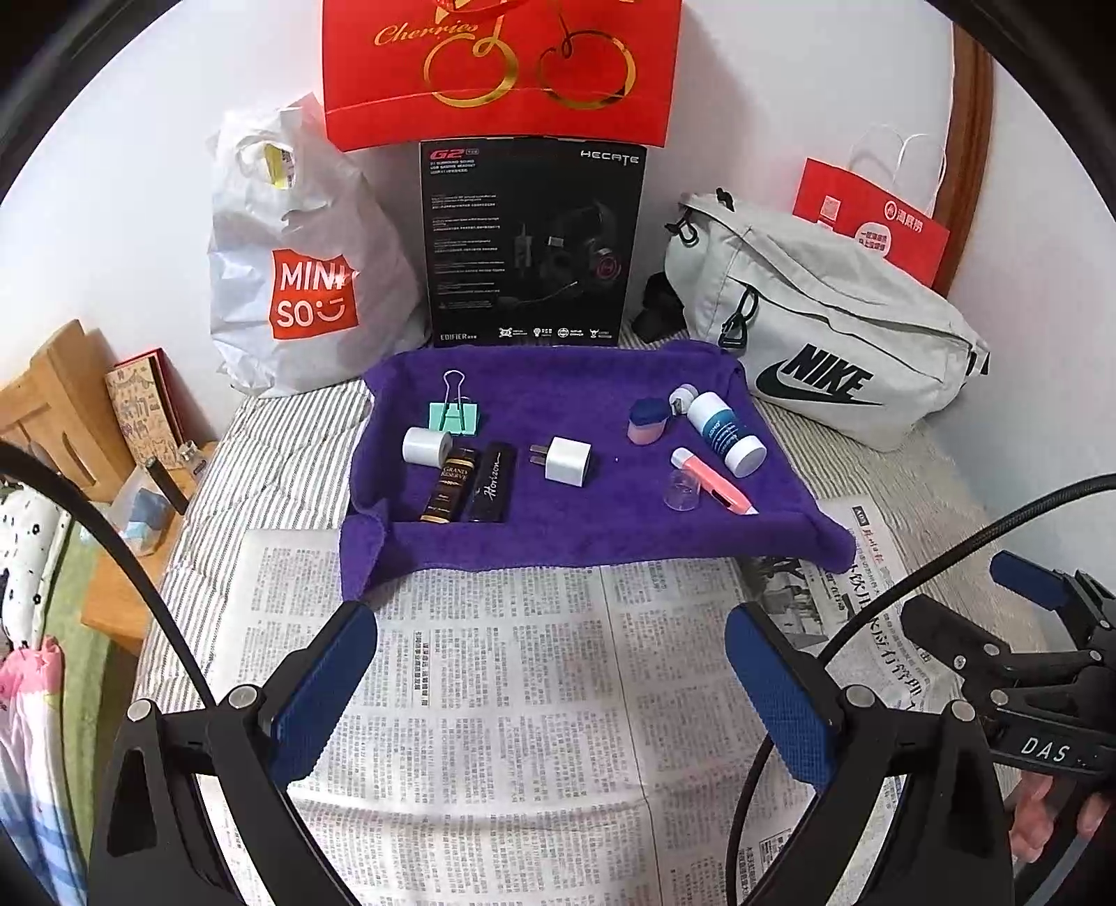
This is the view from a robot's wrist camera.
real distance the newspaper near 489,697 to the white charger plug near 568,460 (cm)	17
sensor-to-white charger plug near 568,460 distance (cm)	31
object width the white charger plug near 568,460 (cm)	3
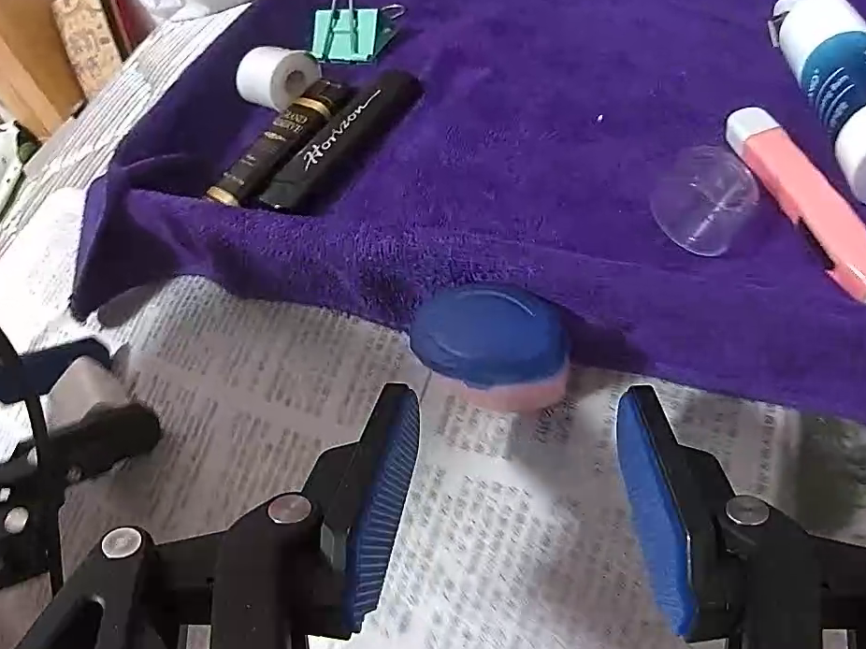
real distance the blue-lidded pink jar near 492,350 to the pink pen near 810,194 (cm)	10
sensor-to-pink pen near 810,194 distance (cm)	15
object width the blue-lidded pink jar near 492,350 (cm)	4
